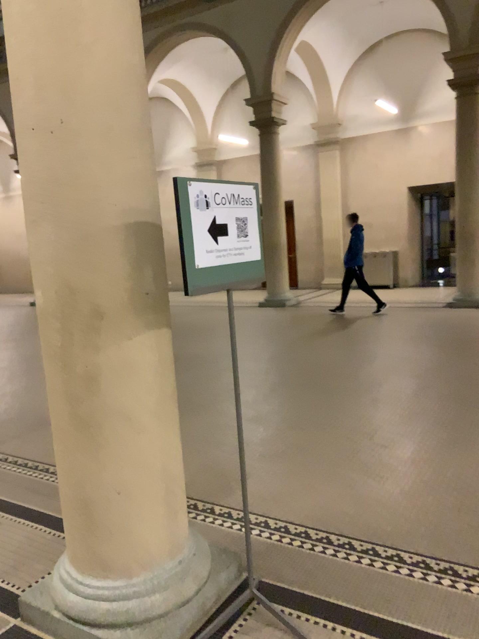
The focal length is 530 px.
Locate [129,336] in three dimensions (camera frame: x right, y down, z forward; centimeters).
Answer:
(-42, 9, 206)

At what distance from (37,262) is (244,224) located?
0.80 metres

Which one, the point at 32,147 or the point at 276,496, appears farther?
the point at 276,496

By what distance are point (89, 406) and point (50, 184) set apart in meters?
0.84

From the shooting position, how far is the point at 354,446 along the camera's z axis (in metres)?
3.95

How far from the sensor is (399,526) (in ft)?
9.45

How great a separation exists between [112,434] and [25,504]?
5.94 feet

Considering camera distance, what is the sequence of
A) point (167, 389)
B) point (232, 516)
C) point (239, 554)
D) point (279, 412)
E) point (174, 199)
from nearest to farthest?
1. point (174, 199)
2. point (167, 389)
3. point (239, 554)
4. point (232, 516)
5. point (279, 412)

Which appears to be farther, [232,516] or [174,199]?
[232,516]

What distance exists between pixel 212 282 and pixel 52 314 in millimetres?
644

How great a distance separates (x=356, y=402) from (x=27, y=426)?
301cm

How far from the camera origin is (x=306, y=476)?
3518mm

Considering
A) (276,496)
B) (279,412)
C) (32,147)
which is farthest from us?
(279,412)

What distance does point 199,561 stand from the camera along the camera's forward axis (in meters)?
2.33

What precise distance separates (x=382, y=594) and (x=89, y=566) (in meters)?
1.27

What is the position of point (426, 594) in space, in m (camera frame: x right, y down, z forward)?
(0.82, 1.23, 2.33)

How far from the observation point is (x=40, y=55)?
6.20 ft

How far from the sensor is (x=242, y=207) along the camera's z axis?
2.06 metres

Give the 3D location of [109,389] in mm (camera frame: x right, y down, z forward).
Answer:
(-495, 296, 2053)

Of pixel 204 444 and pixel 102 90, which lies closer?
pixel 102 90

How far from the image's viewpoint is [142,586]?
215 cm

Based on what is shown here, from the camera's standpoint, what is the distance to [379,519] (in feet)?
9.72

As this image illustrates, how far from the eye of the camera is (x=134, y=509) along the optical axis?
2.12m
